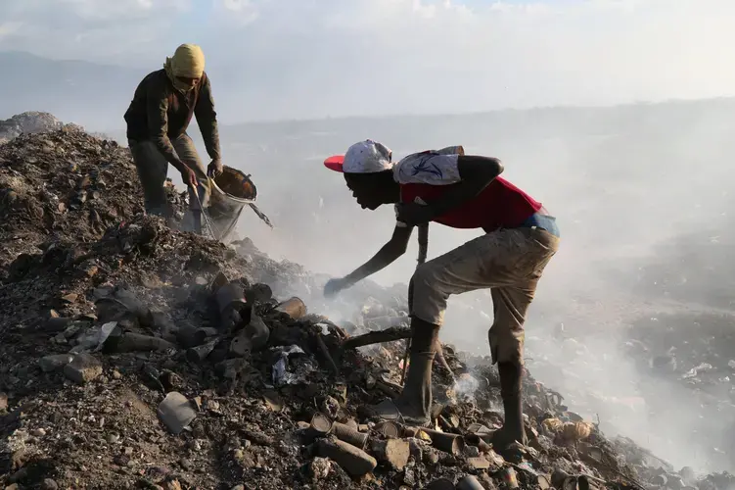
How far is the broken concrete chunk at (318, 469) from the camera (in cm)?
222.7
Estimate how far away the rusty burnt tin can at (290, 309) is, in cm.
352.7
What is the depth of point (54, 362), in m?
2.547
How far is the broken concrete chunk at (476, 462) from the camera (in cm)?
256.8
